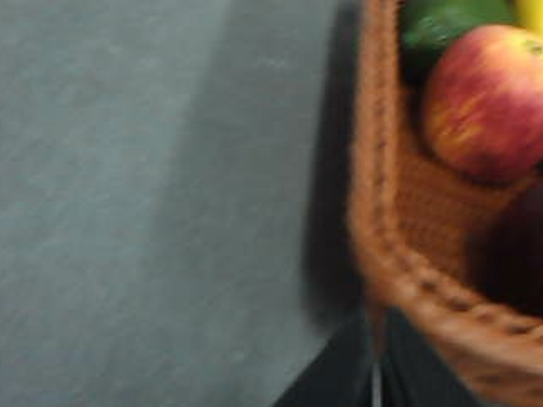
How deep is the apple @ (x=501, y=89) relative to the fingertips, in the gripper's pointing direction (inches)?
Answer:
approx. 8.7 inches
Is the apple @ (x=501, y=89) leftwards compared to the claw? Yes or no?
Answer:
no
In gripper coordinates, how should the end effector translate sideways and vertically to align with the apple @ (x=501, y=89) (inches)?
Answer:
right: 2.1 inches; down: 0.9 inches
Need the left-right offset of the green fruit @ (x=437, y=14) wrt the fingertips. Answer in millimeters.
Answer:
right: 30 millimeters
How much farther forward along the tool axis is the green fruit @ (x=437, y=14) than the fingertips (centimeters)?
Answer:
approx. 29.2 centimeters
